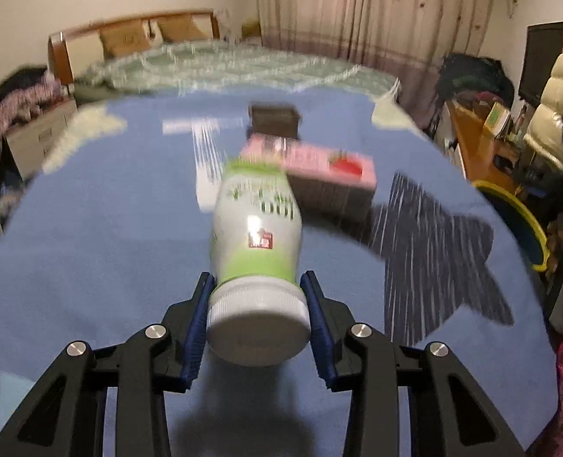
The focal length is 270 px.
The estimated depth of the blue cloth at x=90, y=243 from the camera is 19 cm.
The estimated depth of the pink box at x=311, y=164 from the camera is 23 cm.
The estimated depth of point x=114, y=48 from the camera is 150 cm.
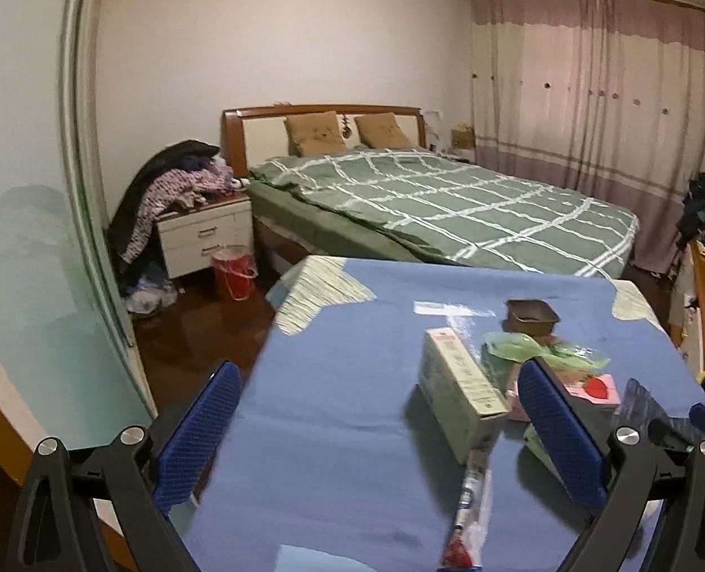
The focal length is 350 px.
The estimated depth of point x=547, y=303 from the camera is 46 cm.
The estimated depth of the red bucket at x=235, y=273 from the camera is 186 cm.
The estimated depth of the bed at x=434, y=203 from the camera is 168 cm.
